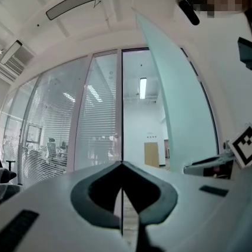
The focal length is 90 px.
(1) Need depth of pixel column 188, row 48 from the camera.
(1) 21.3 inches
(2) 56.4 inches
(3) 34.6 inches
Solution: 3
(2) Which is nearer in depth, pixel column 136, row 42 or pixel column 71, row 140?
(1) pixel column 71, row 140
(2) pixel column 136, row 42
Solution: 1
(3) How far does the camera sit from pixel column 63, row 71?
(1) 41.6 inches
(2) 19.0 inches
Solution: 1
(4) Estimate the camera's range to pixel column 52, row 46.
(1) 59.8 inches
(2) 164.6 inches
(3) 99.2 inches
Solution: 1
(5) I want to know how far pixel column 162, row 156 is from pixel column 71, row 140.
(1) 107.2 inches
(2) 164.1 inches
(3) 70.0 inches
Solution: 2
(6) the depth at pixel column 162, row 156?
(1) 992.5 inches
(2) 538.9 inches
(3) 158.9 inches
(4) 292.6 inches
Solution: 3
